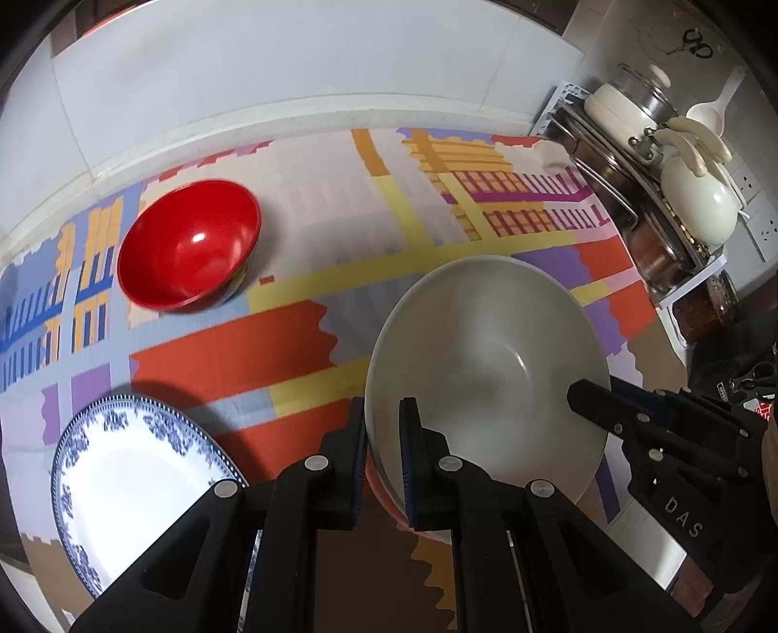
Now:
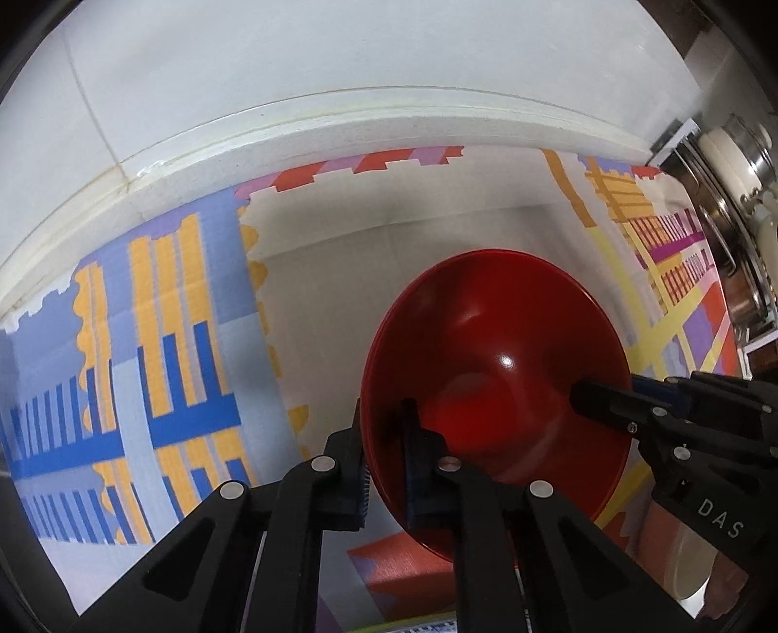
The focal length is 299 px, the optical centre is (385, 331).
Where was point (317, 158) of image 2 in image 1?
[184, 160]
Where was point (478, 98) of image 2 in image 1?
[285, 105]
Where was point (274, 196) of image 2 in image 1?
[157, 184]
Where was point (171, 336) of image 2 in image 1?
[98, 253]
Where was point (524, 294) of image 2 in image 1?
[219, 202]
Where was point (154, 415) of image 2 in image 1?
[81, 289]
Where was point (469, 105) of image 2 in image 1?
[278, 112]
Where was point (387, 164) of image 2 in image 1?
[217, 160]
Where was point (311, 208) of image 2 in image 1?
[171, 188]
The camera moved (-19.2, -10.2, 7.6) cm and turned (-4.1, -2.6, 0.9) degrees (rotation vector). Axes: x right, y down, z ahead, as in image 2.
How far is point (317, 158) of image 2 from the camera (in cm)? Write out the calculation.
Same point in image 1: (184, 160)
Lens distortion: too large to triangulate
Depth by eye ~ 17.9 cm
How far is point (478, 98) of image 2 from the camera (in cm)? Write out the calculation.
Same point in image 1: (285, 105)
Lens distortion: too large to triangulate
Depth by eye ~ 18.3 cm
